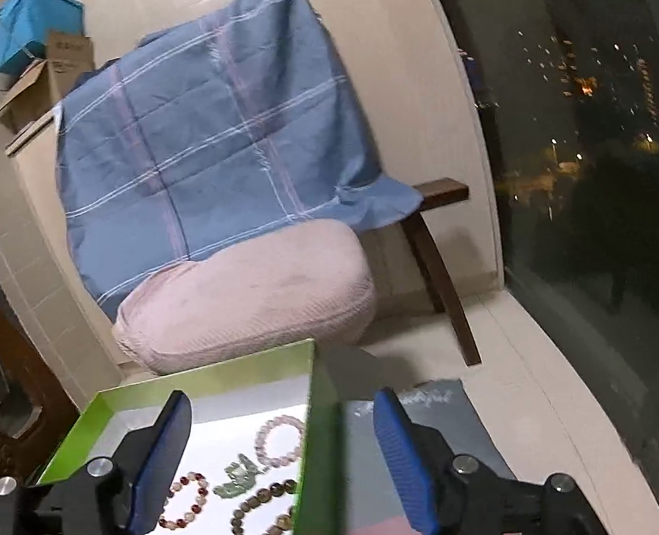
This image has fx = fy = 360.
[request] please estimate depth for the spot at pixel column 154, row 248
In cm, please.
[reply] Roughly 91.3 centimetres.
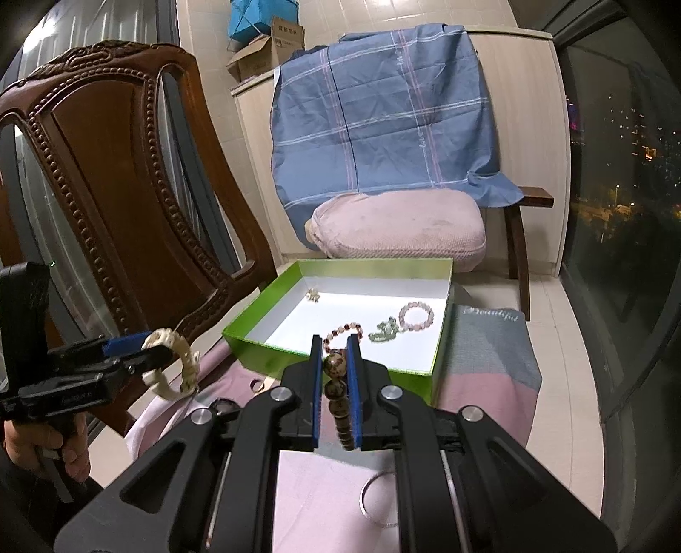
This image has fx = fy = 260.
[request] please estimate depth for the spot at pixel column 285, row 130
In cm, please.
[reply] Roughly 102.1 centimetres.
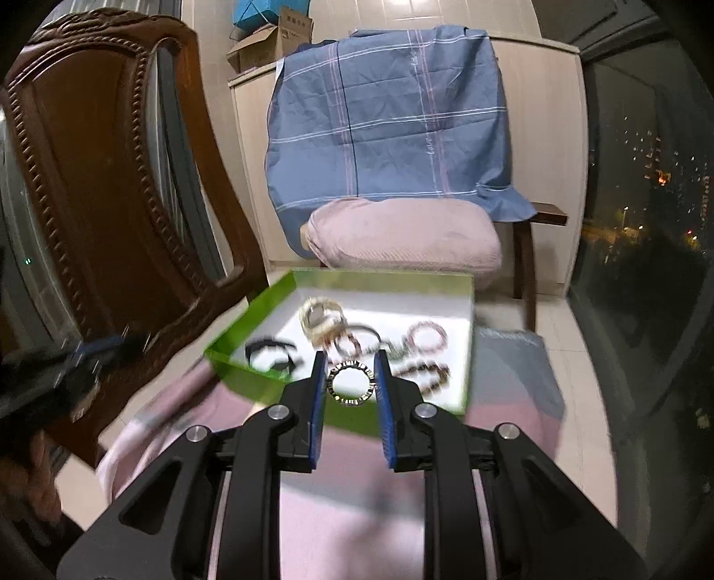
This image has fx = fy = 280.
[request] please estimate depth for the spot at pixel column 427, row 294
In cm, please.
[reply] Roughly 36.0 centimetres.
